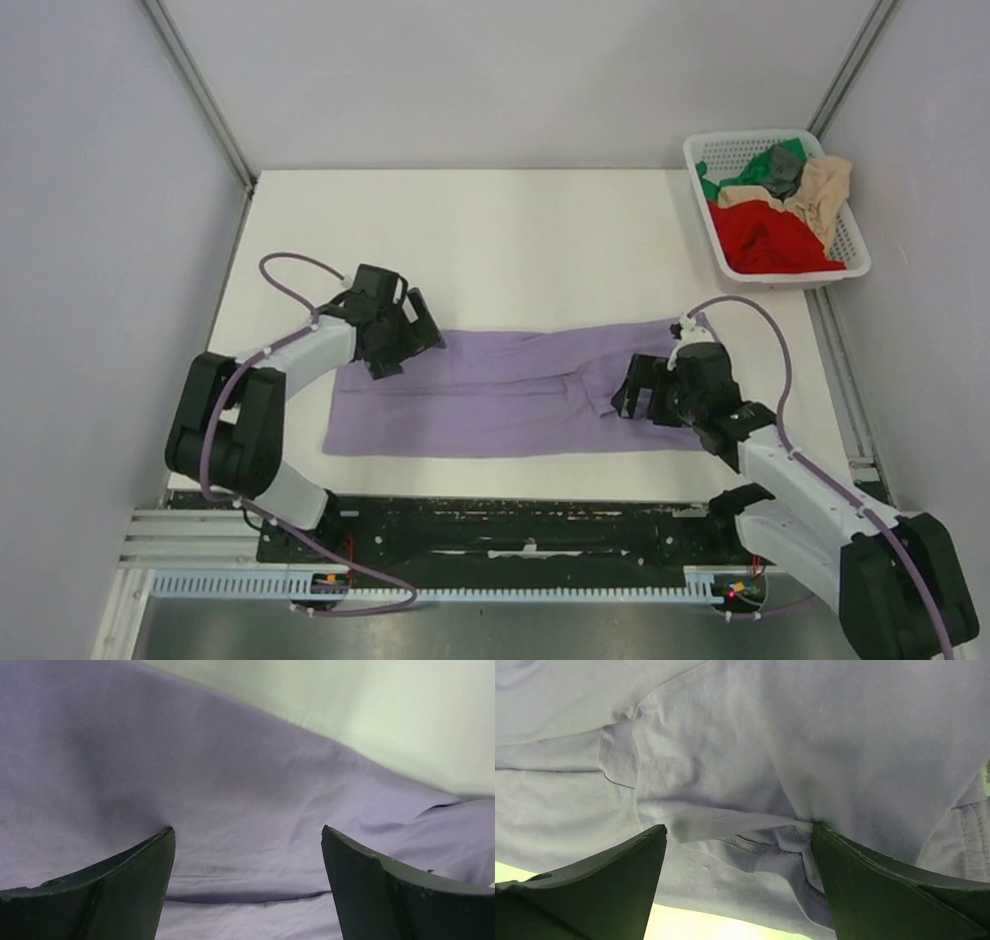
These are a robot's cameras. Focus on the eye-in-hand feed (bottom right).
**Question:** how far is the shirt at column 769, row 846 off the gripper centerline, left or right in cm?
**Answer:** 1.9 cm right to line up with the shirt at column 769, row 846.

